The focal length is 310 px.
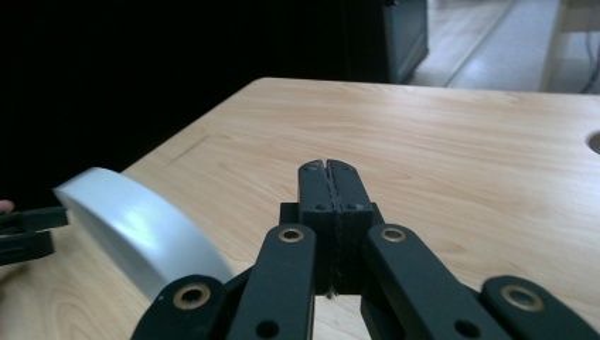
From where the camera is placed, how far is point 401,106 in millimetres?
400

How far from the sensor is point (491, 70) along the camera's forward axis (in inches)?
62.91

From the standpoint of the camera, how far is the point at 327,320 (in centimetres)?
21.3

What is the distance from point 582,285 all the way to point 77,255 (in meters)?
0.452

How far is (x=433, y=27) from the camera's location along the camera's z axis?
7.409 ft

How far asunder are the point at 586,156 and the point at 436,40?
2.110 meters

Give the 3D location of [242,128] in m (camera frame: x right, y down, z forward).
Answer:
(-0.087, -0.064, 0.473)

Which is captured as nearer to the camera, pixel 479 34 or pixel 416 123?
pixel 416 123

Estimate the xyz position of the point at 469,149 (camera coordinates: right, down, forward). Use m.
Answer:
(0.169, -0.020, 0.305)

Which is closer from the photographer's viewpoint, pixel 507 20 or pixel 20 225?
pixel 20 225

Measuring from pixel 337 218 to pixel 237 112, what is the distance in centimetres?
46.9

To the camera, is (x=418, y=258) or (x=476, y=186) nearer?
(x=418, y=258)

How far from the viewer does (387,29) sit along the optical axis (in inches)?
50.27

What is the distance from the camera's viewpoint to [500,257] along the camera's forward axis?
215mm

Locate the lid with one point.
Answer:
(133, 227)

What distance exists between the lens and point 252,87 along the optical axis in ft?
1.948

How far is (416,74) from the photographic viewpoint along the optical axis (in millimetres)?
1770

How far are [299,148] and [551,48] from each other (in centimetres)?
127.5
